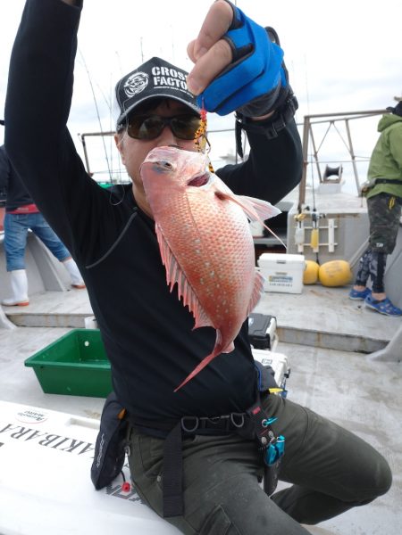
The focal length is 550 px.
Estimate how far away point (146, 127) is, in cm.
124.7
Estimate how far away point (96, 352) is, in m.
2.745
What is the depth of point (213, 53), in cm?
108.3
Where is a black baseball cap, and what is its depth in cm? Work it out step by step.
Pixel: (152, 86)
Edge pixels: (116, 94), (185, 79)
Span in the image = sqrt((185 - 116)^2 + (94 - 79)^2) = 71 px
True span ≈ 16.3 cm
Depth = focal length * true span / span in the image = 550 * 16.3 / 71 = 126.3 cm
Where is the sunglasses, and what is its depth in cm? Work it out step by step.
Pixel: (160, 123)
Edge pixels: (127, 127), (199, 125)
Span in the image = sqrt((199 - 127)^2 + (127 - 125)^2) = 72 px
True span ≈ 16.6 cm
Depth = focal length * true span / span in the image = 550 * 16.6 / 72 = 126.8 cm
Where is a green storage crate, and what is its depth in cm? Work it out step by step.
Pixel: (73, 366)
Edge pixels: (25, 364), (109, 366)
Span in the image = sqrt((109 - 25)^2 + (366 - 364)^2) = 84 px
True span ≈ 37.4 cm
Depth = focal length * true span / span in the image = 550 * 37.4 / 84 = 244.9 cm
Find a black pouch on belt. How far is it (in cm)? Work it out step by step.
Pixel: (110, 443)
Edge pixels: (102, 488), (115, 394)
Span in the image = sqrt((115 - 102)^2 + (488 - 394)^2) = 95 px
True span ≈ 23.3 cm
Depth = focal length * true span / span in the image = 550 * 23.3 / 95 = 134.9 cm
